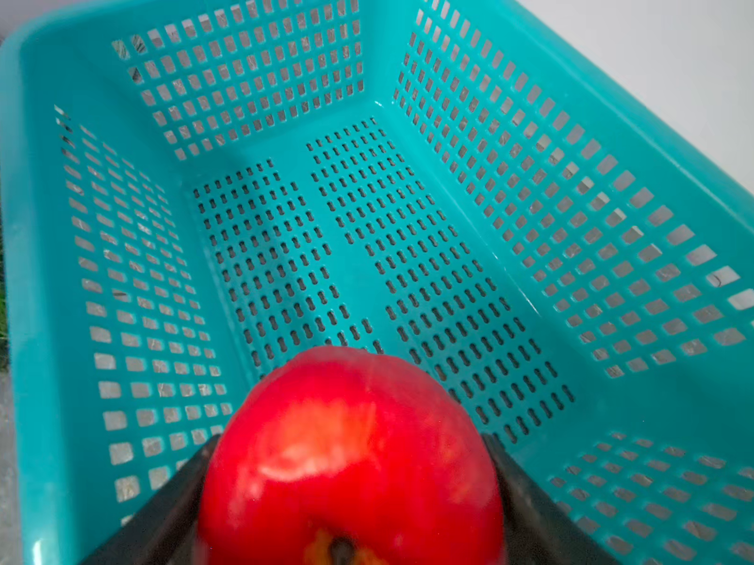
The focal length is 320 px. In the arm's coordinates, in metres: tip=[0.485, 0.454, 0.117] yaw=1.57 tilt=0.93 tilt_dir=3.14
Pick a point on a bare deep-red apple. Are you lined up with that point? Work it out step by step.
Bare deep-red apple: pixel (353, 460)
Where the gripper would land if lowered vertically: (348, 455)
Error right in the image ~ 0.001 m
Error up in the image ~ 0.000 m
Image right, in the arm's axes = (cos(yaw), sin(yaw)) = (cos(1.57), sin(1.57)) = (0.001, 1.000)
Image up, in the arm's axes = (-sin(yaw), cos(yaw)) = (-1.000, 0.001)
Move = error right * image right + error up * image up = 0.001 * (0.001, 1.000) + 0.000 * (-1.000, 0.001) = (0.000, 0.001) m
Target = tip + move = (0.485, 0.454) + (0.000, 0.001) = (0.485, 0.455) m
Length of the move = sqrt(0.000**2 + 0.001**2) = 0.001 m
Lined up (within 0.02 m)? 0.001 < 0.02, so yes
